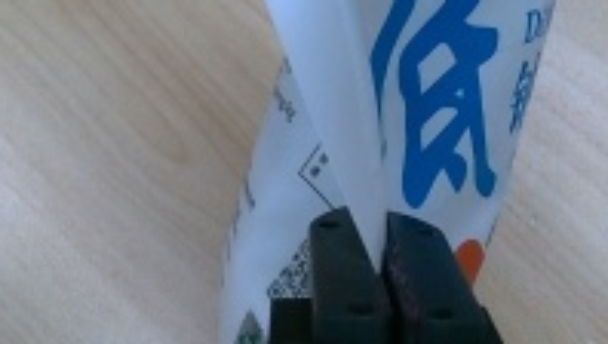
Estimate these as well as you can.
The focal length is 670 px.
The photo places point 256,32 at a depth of 21.0 centimetres.
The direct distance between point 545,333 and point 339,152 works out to 14.0 centimetres.
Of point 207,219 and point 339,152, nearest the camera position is point 339,152.
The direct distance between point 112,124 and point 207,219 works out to 4.1 centimetres.
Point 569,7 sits 21.2 centimetres from the camera.
